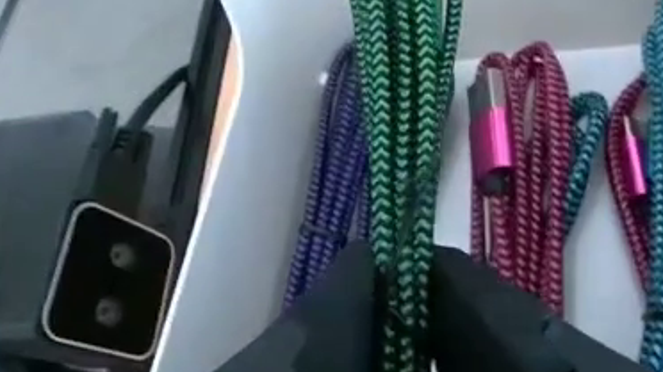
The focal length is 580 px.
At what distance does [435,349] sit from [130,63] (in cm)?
149.3

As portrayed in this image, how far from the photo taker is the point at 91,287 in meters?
0.177

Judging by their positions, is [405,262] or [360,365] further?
[405,262]

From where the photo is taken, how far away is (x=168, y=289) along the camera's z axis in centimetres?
20.4

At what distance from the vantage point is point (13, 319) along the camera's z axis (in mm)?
166

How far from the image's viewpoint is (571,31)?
17.3 cm

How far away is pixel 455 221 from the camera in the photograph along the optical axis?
164 mm

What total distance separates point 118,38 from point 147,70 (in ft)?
0.609

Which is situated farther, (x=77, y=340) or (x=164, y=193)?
(x=164, y=193)

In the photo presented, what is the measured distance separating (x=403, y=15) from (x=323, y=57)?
0.071 metres

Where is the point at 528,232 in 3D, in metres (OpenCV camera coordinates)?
(0.049, 0.011, 0.142)

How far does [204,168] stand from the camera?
232 millimetres

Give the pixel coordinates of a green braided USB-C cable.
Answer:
(400, 73)

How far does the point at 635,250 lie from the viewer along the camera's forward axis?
13.9 centimetres

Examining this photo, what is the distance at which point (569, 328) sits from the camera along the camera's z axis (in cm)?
7.1

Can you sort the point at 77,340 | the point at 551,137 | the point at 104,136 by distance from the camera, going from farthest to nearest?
the point at 104,136
the point at 77,340
the point at 551,137

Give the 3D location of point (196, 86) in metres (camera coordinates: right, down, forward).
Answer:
(-0.059, -0.044, 0.254)

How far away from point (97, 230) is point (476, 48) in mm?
133
